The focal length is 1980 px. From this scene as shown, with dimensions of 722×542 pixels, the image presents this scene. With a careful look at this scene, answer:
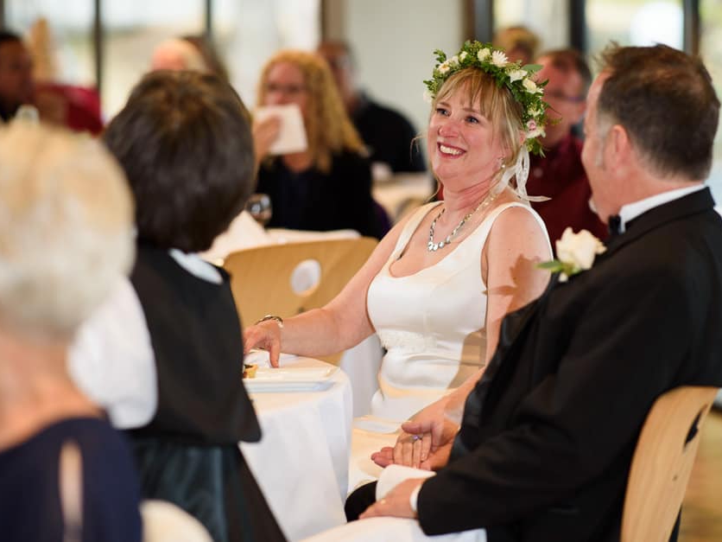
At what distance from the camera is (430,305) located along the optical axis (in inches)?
185

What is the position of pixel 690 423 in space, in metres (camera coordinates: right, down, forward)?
(0.54, 0.25, 3.27)

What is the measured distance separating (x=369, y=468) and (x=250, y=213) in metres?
3.40

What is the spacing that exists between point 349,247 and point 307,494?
2.59 meters

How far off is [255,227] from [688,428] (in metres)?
4.38

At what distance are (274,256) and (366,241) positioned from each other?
1.74 ft

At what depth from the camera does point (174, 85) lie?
9.57 feet

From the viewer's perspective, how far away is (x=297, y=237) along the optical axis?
823cm

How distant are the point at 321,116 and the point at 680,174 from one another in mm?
6056

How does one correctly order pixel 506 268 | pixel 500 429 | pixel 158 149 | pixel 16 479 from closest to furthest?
pixel 16 479, pixel 158 149, pixel 500 429, pixel 506 268

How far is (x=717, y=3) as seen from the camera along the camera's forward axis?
11816 mm

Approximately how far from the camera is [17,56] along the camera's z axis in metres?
12.8

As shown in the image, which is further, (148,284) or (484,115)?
(484,115)

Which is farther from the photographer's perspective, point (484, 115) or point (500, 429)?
point (484, 115)

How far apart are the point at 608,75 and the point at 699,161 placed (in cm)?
23

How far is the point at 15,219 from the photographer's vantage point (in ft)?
6.50

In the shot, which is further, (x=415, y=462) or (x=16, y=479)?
(x=415, y=462)

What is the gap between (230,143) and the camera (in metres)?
2.86

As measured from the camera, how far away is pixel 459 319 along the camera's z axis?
4685 millimetres

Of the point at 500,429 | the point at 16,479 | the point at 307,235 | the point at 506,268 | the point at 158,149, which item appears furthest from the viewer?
the point at 307,235

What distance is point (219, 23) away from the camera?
19.8 metres

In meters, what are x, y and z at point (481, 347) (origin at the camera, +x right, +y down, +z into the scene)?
(0.29, 0.18, 4.70)

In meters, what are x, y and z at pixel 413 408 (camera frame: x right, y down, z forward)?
(0.13, 0.33, 4.80)
